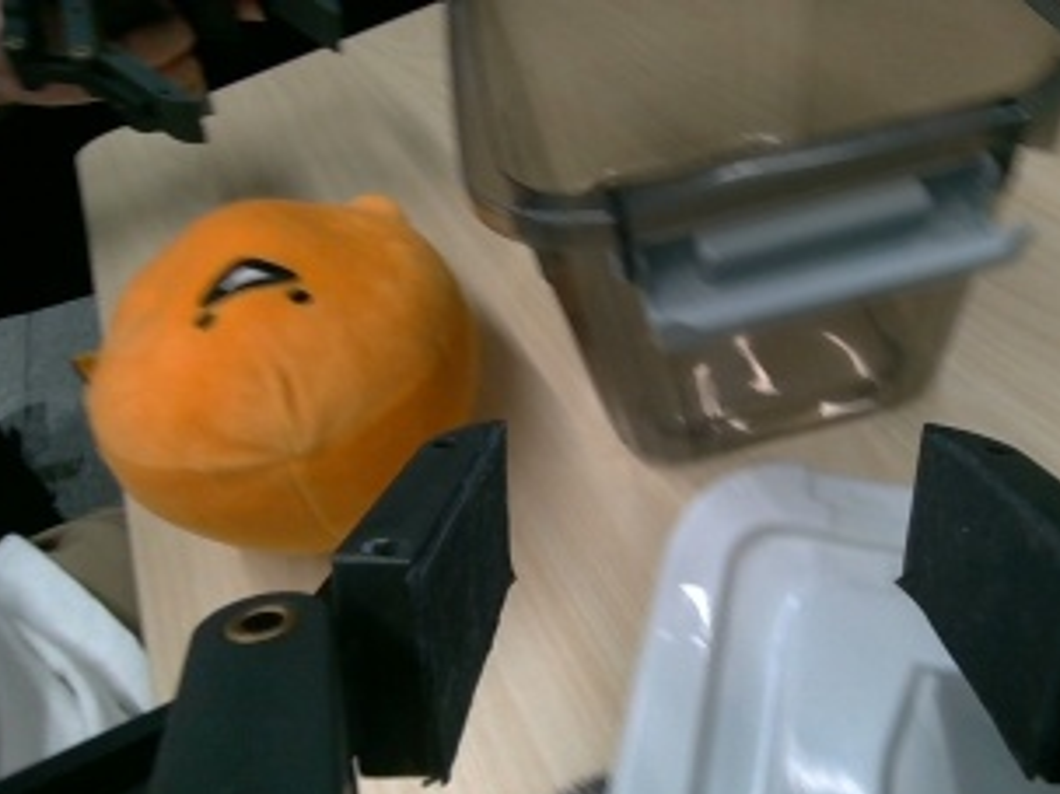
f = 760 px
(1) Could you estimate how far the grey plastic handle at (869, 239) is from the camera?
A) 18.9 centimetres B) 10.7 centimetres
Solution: A
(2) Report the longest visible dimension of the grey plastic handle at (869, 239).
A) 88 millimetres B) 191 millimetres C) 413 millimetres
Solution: A
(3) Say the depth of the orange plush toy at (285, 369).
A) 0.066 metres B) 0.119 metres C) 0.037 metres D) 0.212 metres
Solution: D
